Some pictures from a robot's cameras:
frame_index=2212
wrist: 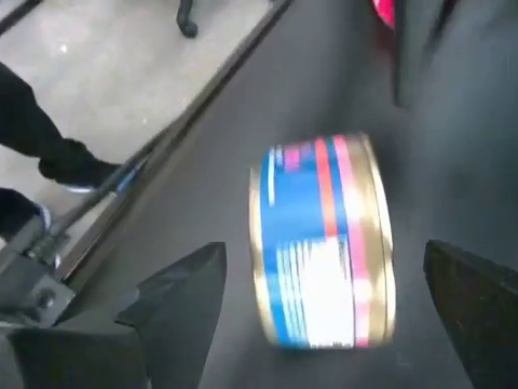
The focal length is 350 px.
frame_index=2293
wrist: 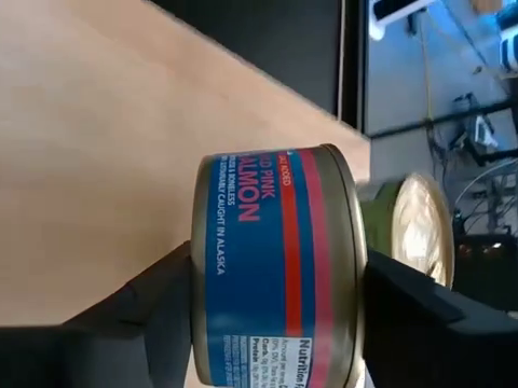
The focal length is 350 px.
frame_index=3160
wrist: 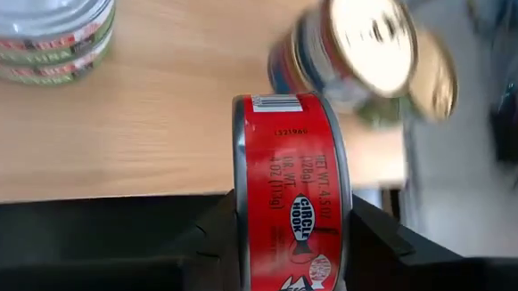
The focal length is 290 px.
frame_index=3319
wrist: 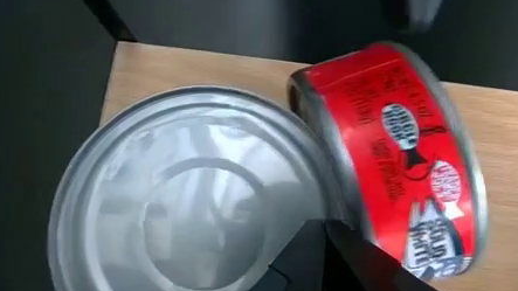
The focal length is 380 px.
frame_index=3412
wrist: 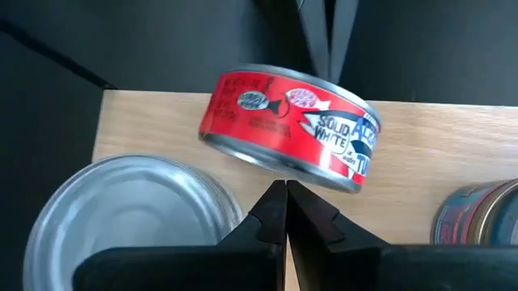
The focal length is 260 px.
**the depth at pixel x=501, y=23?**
0.210 m

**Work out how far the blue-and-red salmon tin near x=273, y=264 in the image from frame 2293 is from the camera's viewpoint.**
0.084 m

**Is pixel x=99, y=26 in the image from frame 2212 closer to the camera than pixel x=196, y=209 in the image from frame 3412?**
no

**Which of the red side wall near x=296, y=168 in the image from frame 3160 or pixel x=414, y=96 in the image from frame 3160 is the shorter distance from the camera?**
the red side wall near x=296, y=168 in the image from frame 3160

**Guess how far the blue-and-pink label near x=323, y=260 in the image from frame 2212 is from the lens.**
0.106 m

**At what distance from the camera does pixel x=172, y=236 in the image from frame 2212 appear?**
0.195 m

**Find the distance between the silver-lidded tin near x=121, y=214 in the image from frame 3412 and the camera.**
0.107 m

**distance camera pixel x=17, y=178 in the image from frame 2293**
0.124 m

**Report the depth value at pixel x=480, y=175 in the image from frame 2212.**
0.189 m

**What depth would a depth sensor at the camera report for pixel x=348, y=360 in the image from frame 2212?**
0.159 m

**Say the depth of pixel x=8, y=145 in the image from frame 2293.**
0.123 m

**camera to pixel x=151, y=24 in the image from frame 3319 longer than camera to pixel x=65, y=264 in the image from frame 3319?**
yes

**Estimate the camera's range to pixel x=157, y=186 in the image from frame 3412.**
0.109 m

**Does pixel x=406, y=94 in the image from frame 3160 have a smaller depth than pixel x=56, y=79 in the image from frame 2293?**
no

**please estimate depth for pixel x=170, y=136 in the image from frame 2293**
0.171 m

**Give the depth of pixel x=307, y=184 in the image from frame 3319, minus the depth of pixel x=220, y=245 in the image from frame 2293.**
0.024 m

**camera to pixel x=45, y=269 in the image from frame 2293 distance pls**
0.127 m

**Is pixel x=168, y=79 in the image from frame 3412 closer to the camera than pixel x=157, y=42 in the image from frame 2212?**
yes

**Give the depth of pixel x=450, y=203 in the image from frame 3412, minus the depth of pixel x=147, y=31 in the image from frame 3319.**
-0.077 m

